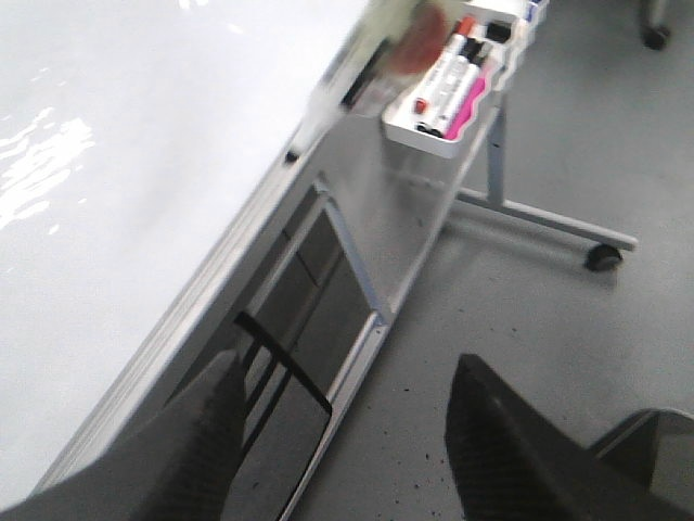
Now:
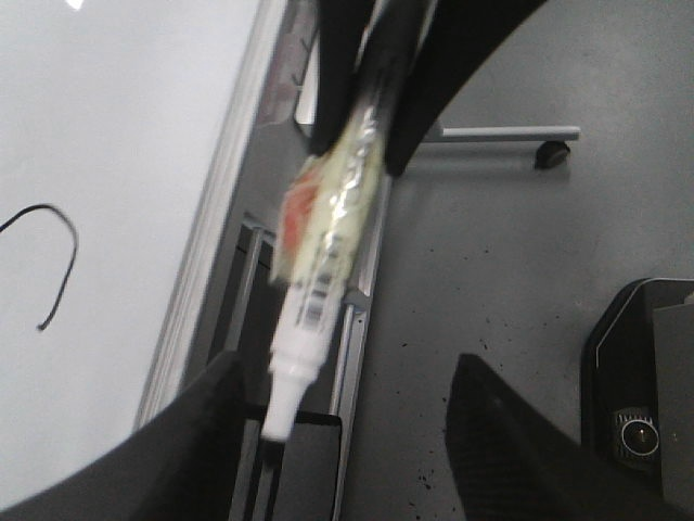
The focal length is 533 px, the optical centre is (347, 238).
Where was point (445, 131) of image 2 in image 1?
[506, 203]
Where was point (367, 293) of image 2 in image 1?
[392, 310]
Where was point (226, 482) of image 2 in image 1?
on the gripper
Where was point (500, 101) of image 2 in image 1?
[568, 196]
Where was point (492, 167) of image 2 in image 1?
[542, 253]
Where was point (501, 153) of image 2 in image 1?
[554, 243]
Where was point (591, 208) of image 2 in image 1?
[627, 321]
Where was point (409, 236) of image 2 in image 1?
[443, 290]
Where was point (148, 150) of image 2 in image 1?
[270, 77]
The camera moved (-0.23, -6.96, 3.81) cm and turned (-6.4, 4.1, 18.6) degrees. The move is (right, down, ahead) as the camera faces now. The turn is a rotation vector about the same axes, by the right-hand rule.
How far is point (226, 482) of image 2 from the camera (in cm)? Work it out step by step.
In image 1: it moves with the camera, so can't triangulate
Depth ≈ 10.1 cm
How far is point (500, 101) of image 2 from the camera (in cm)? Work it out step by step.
In image 1: (568, 196)
Lens distortion: small
With the camera's turn undone = (568, 196) rotated by (6.4, -4.1, -18.6) degrees = (495, 76)
Parallax in y = 76 − 101 = -25 px
Pixels from centre = 76 − 238 = -162 px
Depth = (focal length × move down − pixels from centre × move ahead) / parallax = (533 × (-6.96) − (-162) × 3.81) / (-25) = (-3709.68 − (-617.22)) / (-25) = -3092.46 / (-25) = 123.7 cm
